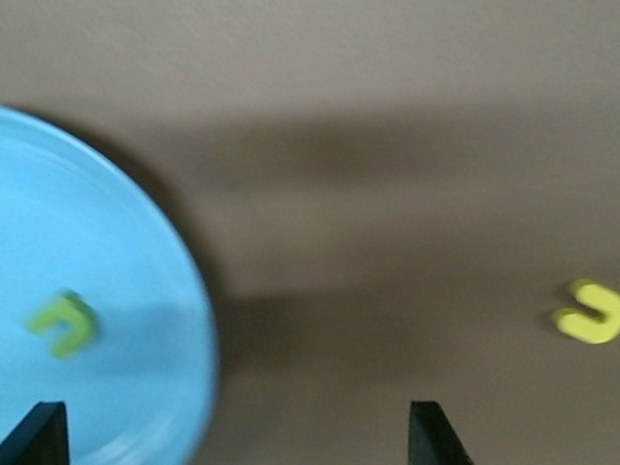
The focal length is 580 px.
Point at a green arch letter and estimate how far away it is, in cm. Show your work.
Pixel: (69, 319)
Endpoints: (47, 305), (84, 345)
Apparent size = √((84 - 47)² + (345 - 305)²) = 54 px
True size ≈ 2.3 cm
Distance = focal length × true size / apparent size = 580 × 2.3 / 54 = 24.7 cm
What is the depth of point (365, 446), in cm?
26.5
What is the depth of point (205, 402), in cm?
23.6
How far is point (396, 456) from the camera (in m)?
0.266
